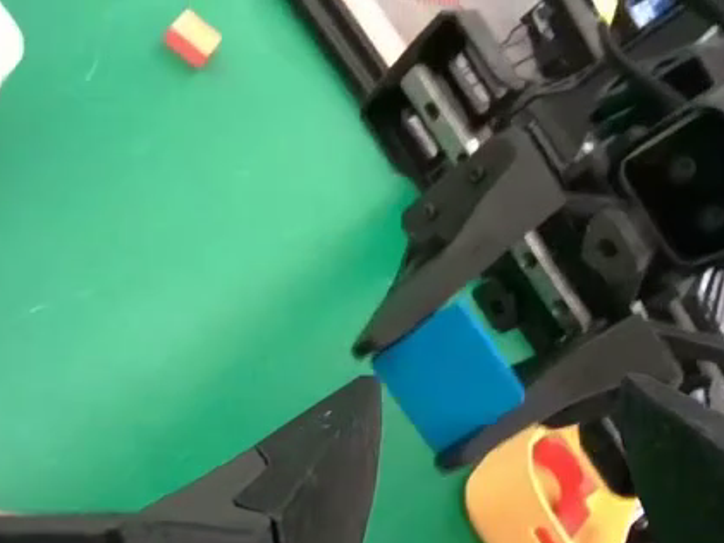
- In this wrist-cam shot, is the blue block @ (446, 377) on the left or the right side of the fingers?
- left
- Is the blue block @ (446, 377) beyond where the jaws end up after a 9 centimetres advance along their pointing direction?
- no
